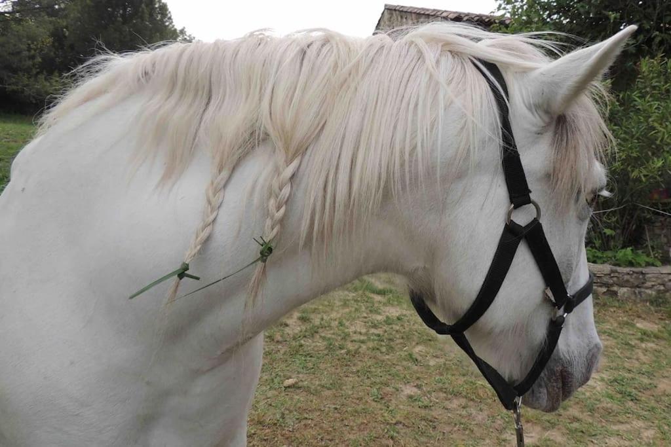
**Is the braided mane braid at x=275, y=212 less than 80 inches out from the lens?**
Yes

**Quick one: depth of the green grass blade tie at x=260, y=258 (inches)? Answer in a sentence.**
It's about 36.0 inches away.

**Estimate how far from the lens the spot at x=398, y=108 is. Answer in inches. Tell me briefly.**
36.4 inches or so.

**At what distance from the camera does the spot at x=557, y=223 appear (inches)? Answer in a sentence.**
The spot at x=557, y=223 sits about 38.2 inches away.

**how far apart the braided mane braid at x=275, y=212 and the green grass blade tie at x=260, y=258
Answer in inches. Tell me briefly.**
Estimated: 3.1 inches.

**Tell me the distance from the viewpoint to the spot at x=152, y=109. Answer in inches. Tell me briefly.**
39.8 inches or so.

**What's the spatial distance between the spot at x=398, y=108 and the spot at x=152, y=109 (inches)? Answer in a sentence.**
It comes to 16.9 inches.

